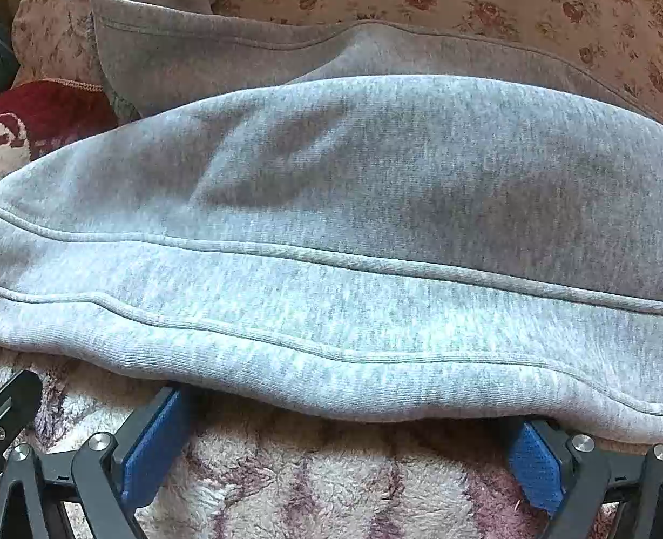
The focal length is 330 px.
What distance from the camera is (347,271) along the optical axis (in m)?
0.123

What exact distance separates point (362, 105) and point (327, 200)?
0.135ft

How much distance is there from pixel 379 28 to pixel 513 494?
281 millimetres

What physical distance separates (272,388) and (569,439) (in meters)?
0.089

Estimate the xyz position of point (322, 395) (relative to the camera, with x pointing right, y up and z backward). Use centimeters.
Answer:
(-0.3, -3.6, -9.1)

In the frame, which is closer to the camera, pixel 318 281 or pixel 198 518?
pixel 198 518

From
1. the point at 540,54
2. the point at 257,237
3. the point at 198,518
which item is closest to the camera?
the point at 198,518

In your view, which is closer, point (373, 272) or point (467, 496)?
point (467, 496)

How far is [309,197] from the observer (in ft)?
0.423

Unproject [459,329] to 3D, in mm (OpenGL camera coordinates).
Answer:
(41, -19, -101)

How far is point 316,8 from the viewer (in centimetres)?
23.1

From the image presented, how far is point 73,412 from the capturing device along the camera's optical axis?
0.310 ft

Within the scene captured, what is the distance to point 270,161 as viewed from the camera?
0.133 m

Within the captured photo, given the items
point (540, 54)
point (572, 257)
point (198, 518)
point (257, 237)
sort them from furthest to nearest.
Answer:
point (540, 54) > point (257, 237) > point (572, 257) > point (198, 518)

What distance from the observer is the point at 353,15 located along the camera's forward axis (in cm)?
22.7

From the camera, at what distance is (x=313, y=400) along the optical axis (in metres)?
0.090

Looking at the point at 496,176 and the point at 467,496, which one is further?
the point at 496,176

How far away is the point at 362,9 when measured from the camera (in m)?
0.224

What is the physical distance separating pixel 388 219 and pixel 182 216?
95 millimetres

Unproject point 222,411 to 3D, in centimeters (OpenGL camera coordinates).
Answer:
(-3.8, -4.9, -10.2)

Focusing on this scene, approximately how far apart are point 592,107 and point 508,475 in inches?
5.71

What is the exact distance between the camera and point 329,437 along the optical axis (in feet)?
0.318

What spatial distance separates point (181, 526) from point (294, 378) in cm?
6.6
